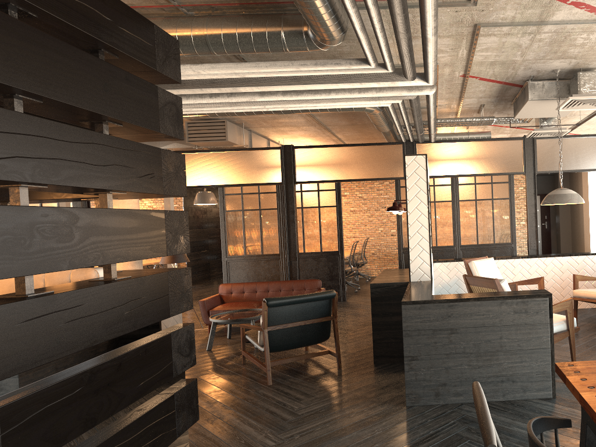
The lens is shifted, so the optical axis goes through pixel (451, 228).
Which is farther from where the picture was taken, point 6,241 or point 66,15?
point 66,15

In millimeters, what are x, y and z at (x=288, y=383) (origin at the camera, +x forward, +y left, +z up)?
(4447, 1489, -1428)

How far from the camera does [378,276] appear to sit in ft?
18.0

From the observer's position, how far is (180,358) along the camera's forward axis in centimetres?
315

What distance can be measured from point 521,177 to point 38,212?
1136cm

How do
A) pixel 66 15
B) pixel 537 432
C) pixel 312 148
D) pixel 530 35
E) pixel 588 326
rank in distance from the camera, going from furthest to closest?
1. pixel 312 148
2. pixel 588 326
3. pixel 530 35
4. pixel 66 15
5. pixel 537 432

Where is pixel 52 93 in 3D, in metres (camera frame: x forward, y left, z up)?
(2.17, 1.79, 0.60)

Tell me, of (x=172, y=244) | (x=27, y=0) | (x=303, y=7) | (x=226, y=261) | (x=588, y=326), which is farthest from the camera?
(x=226, y=261)

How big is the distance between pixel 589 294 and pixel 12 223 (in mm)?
5535

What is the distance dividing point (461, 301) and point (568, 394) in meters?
1.15

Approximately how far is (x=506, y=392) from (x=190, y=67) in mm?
3618

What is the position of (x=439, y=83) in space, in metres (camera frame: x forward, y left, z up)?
(5.91, 0.15, 1.77)

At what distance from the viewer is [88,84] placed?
2.40 metres

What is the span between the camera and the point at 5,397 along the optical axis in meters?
1.93

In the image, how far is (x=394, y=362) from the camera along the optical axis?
494 centimetres

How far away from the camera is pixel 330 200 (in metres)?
8.93

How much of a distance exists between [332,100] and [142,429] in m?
3.34

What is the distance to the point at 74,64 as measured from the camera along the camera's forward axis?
2.32 m

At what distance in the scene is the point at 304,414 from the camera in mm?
3720

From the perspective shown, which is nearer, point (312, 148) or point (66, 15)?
point (66, 15)

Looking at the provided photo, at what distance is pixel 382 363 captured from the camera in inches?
194

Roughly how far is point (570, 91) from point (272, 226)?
19.2ft

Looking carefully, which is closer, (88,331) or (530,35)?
(88,331)
